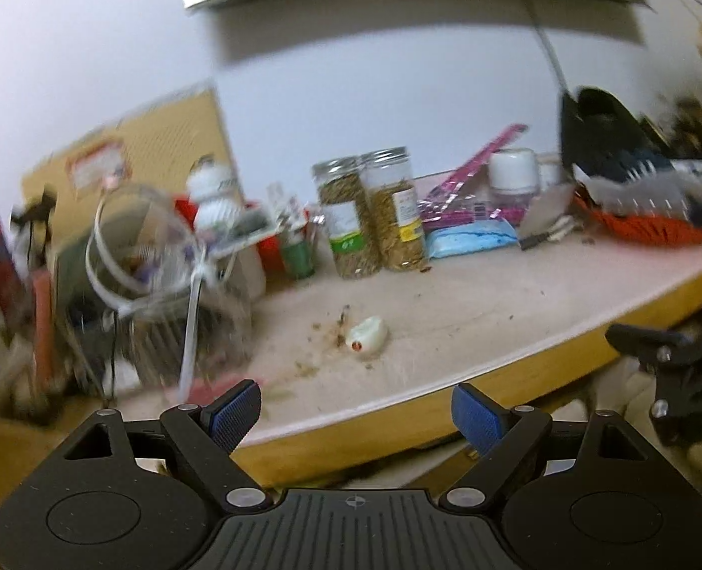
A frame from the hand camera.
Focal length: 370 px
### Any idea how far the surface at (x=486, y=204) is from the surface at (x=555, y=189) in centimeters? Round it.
Approx. 11 centimeters.

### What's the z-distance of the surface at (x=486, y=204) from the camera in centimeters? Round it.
Approx. 49 centimeters.

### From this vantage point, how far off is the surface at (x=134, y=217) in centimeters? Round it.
Approx. 36 centimeters.

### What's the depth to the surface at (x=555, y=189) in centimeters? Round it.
Approx. 42 centimeters.

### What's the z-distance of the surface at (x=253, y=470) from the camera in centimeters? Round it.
Approx. 25 centimeters.

